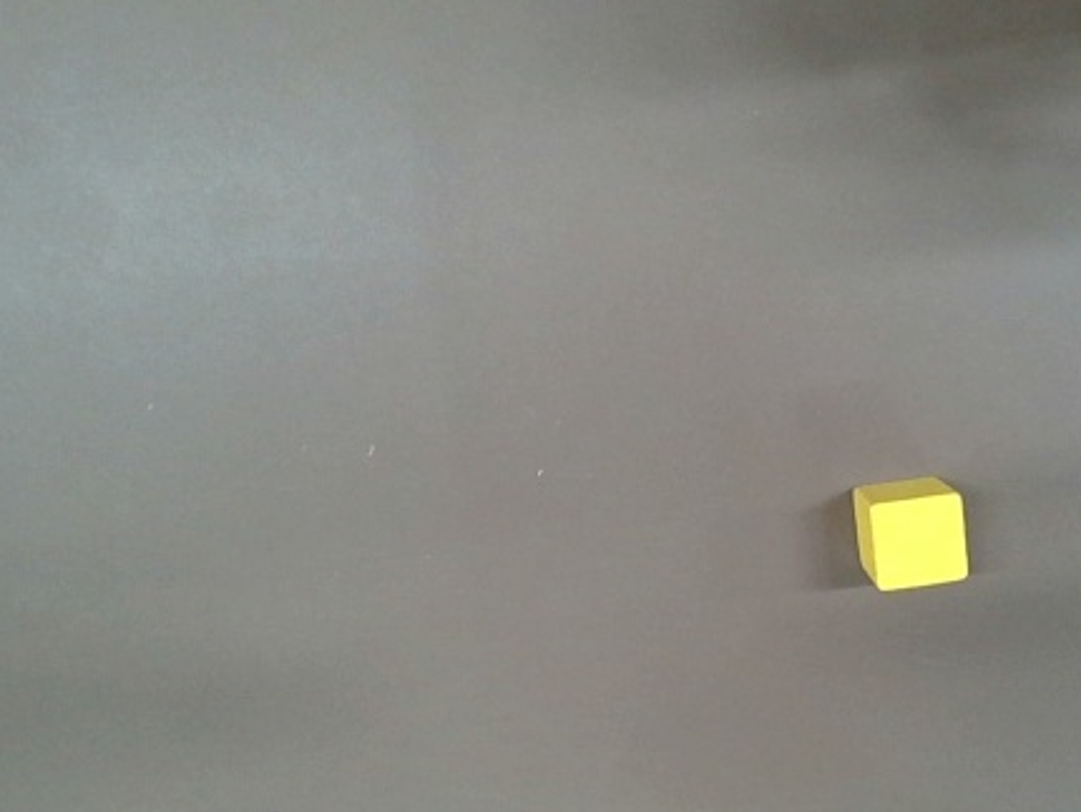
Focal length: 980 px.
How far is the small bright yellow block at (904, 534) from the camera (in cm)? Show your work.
Real size ≈ 5.7 cm
Endpoints: (857, 540), (965, 527)
Size in the image = sqrt((965 - 857)^2 + (540 - 527)^2) = 109 px
Depth = focal length * real size / size in the image = 980 * 5.7 / 109 = 51.2 cm
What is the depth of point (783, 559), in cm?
57.5
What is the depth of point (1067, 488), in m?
0.564
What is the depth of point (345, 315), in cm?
55.0
